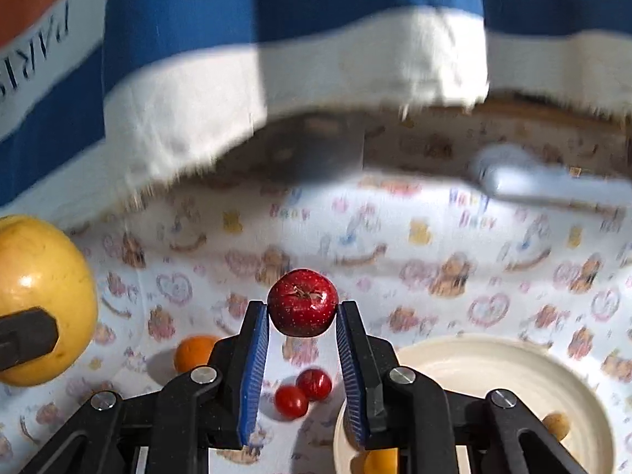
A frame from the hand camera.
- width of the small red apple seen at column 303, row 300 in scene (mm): 25
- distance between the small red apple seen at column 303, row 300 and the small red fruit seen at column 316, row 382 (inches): 5.4
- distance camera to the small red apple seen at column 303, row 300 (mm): 114
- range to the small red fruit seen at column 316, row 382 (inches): 8.7
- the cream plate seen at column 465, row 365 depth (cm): 22.4
